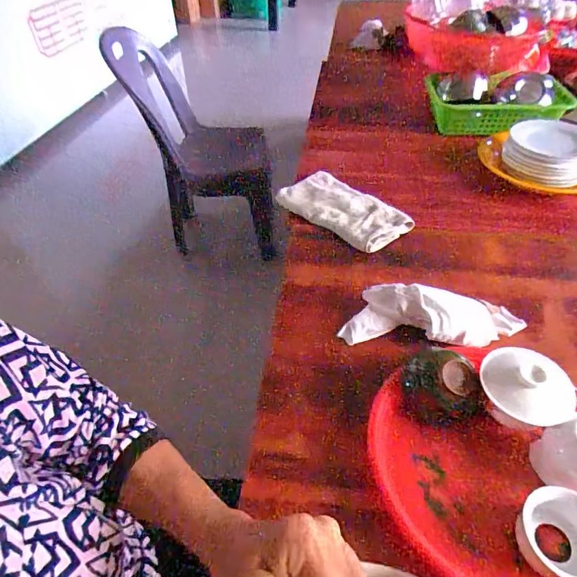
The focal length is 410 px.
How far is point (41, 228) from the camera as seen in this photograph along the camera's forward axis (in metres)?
2.14

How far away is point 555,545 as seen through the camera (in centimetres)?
37.2

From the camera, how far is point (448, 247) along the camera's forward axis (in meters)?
0.68

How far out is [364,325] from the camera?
22.17 inches

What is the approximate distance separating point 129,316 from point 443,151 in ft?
6.24

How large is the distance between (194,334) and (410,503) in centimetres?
203.2

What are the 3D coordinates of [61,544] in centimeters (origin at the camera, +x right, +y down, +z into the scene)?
(-13.9, 15.7, 25.2)

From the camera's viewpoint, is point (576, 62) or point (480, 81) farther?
point (576, 62)

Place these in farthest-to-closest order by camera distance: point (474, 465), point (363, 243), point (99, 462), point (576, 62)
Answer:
1. point (576, 62)
2. point (363, 243)
3. point (474, 465)
4. point (99, 462)

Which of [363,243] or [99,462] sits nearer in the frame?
[99,462]

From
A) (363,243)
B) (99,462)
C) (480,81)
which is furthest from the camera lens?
(480,81)

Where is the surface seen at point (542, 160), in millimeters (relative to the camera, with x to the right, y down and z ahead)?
(465, -234, 753)

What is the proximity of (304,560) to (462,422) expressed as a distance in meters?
0.28

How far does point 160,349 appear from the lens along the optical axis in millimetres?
2266

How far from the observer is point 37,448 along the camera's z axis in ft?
0.97

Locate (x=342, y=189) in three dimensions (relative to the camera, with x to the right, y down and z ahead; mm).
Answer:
(106, -193, 801)

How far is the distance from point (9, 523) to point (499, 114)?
1048 millimetres

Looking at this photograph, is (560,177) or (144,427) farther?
(560,177)

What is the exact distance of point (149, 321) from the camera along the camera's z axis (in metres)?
2.30

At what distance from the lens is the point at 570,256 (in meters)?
0.66

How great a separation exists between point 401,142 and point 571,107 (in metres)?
0.35

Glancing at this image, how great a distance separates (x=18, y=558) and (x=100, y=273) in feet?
7.24

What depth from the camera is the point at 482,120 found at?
36.27 inches
